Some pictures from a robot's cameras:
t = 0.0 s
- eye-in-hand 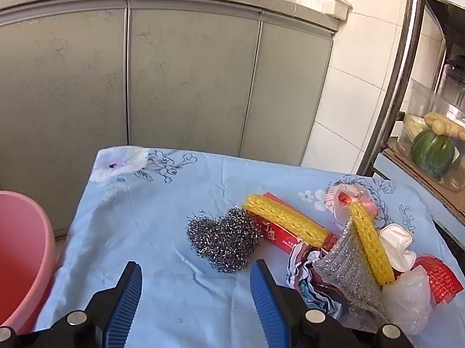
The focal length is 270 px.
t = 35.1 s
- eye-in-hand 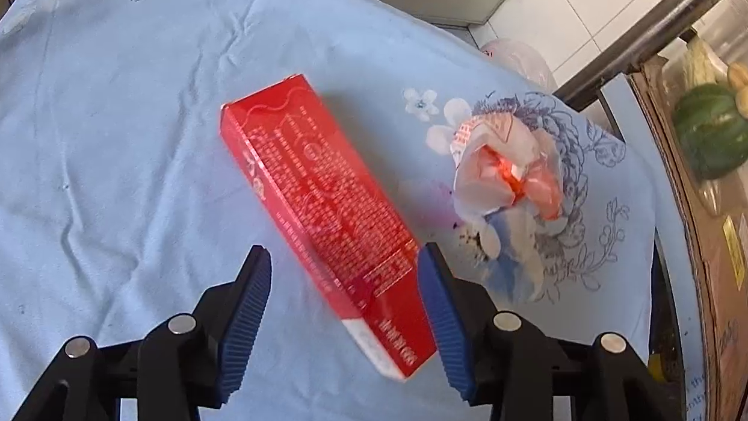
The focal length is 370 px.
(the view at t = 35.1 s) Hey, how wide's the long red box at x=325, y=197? 4.5 cm.
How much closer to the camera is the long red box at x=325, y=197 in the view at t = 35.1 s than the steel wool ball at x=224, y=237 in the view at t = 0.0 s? 7.1 cm.
